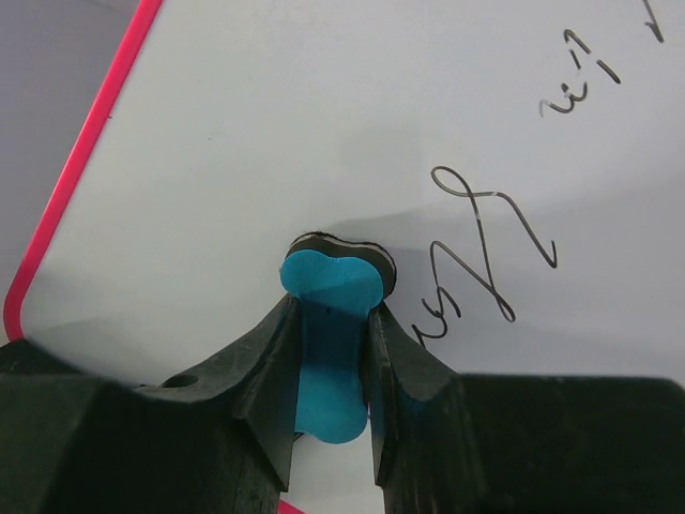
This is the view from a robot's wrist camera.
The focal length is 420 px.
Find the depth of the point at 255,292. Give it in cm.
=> 15.9 centimeters.
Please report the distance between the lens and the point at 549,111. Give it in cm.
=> 12.6 centimeters.
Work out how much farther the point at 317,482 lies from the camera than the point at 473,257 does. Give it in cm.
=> 3.5 centimeters.
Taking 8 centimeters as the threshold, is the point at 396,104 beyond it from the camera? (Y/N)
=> Y.
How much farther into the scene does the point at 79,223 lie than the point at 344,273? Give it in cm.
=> 2.7 centimeters.
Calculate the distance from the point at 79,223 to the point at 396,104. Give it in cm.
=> 12.2 centimeters.
